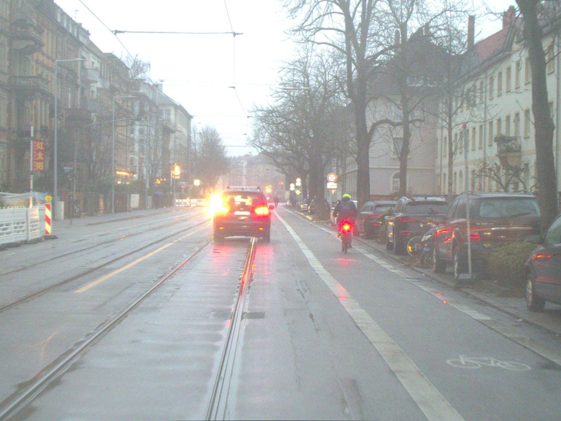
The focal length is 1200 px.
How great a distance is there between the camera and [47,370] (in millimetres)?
10303

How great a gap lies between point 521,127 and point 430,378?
62.5 metres

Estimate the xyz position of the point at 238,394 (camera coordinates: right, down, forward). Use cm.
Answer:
(-33, 144, 946)

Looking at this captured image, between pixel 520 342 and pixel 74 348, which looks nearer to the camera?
pixel 74 348

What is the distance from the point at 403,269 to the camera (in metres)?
28.8

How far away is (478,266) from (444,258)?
4300mm

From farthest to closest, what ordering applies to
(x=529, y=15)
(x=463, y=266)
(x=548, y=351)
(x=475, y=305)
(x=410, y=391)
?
1. (x=463, y=266)
2. (x=529, y=15)
3. (x=475, y=305)
4. (x=548, y=351)
5. (x=410, y=391)

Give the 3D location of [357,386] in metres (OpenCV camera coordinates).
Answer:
(0.63, 1.44, 9.90)

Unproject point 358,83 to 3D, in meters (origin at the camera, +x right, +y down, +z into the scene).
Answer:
(3.53, -5.68, 54.28)

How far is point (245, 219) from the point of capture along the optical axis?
3794 cm

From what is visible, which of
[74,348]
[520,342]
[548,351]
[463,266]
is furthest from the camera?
[463,266]

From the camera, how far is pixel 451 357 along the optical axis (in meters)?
12.1

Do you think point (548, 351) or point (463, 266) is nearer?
point (548, 351)

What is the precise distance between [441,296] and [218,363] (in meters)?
10.3

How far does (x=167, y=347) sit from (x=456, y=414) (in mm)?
3970

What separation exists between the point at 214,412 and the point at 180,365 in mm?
2262

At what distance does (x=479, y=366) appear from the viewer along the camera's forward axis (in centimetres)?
1141

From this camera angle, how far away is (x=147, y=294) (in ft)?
59.0

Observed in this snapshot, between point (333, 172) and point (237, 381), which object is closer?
point (237, 381)

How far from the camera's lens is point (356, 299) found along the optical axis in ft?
61.6

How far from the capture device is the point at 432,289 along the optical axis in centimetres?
2288

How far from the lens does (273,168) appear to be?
75556mm

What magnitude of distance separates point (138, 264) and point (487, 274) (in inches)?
294
